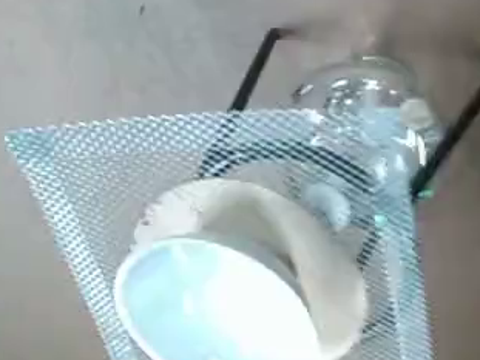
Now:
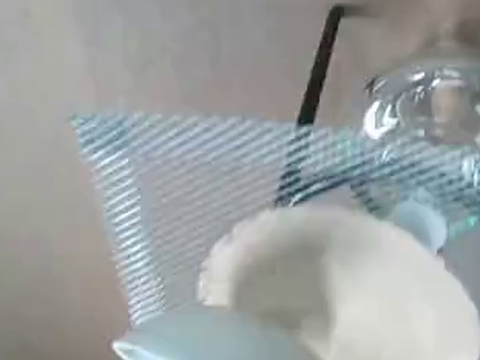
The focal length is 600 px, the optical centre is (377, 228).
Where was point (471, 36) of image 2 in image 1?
[388, 52]
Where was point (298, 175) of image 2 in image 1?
[205, 159]
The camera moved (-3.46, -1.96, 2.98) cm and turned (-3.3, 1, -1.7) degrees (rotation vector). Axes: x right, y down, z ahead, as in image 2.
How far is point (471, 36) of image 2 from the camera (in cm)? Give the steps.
Same point in image 1: (388, 52)
Lens distortion: small
With the camera's turn undone = (388, 52) rotated by (3.3, -1, 1.7) degrees = (383, 14)
Parallax in x = 383 - 471 = -88 px
Pixels from centre = 383 - 377 = 6 px
Depth = (focal length · move right - pixels from centre · move ahead) / parallax = (600 · (-3.46) - 6 · 2.98) / (-88) = (-2076 - 17.88) / (-88) = -2093.88 / (-88) = 23.8 cm
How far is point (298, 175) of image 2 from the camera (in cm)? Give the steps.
Same point in image 1: (205, 159)
Lens distortion: small
With the camera's turn undone = (205, 159) rotated by (3.3, -1, 1.7) degrees = (195, 118)
Parallax in x = 195 - 298 = -103 px
Pixels from centre = 195 - 377 = -182 px
Depth = (focal length · move right - pixels from centre · move ahead) / parallax = (600 · (-3.46) - (-182) · 2.98) / (-103) = (-2076 - (-542.36)) / (-103) = -1533.64 / (-103) = 14.9 cm
